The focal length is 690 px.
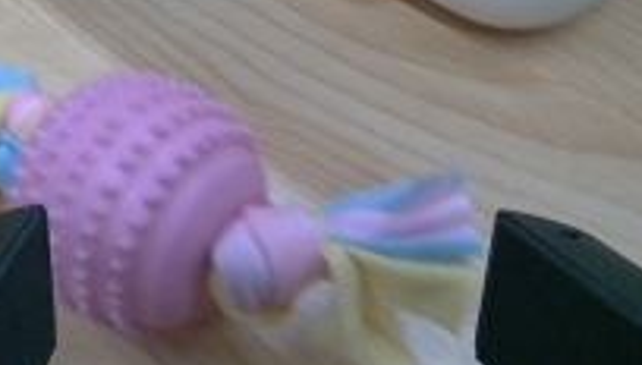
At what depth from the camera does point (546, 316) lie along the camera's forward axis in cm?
9.1

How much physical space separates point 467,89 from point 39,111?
0.414ft

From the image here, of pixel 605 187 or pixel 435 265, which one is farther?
pixel 605 187

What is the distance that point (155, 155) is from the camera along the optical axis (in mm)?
127

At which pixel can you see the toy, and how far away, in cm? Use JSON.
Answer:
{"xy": [152, 218], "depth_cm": 12.4}

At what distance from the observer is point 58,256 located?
12.9cm

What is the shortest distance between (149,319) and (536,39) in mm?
156

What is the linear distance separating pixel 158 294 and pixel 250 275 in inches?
0.73

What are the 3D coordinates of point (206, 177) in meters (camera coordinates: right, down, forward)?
(-0.022, -0.001, 0.129)

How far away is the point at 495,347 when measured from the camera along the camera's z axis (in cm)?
10.1

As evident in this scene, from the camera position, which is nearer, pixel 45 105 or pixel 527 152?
pixel 45 105

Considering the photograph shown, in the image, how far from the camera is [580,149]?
209mm

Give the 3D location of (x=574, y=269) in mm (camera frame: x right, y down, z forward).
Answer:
(30, 11, 88)

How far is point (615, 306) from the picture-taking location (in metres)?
0.08

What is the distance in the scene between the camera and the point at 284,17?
0.23 m

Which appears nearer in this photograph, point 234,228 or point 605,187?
point 234,228

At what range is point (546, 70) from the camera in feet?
0.73

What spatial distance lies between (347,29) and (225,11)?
0.131ft
